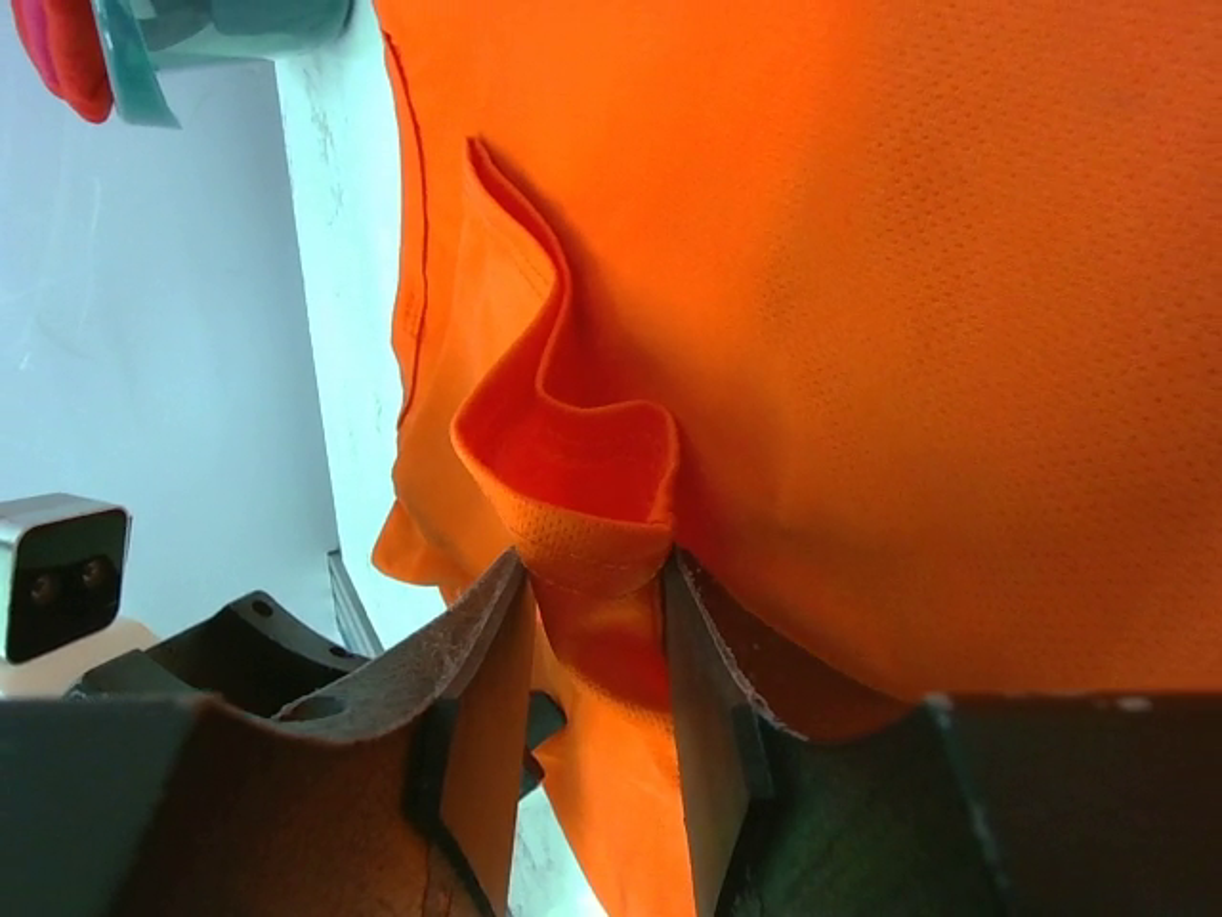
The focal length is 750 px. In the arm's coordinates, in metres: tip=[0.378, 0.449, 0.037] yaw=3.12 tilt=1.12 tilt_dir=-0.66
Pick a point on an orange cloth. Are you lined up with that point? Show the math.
Orange cloth: pixel (829, 295)
Spot straight below the gripper: (597, 564)
Error right in the picture ≈ 0.040 m
Error up in the picture ≈ 0.054 m
Picture right, in the arm's axes = (cos(yaw), sin(yaw)) = (cos(3.12), sin(3.12)) = (-1.000, 0.022)
Picture up, in the arm's axes = (-sin(yaw), cos(yaw)) = (-0.022, -1.000)
Move = error right × picture right + error up × picture up = 0.040 × (-1.000, 0.022) + 0.054 × (-0.022, -1.000) = (-0.041, -0.053) m
New position = tip + move = (0.378, 0.449) + (-0.041, -0.053) = (0.337, 0.396) m
Distance to move = √((-0.041)² + (-0.053)²) = 0.067 m
Lined up (within 0.02 m)? 0.067 ≥ 0.02, so no
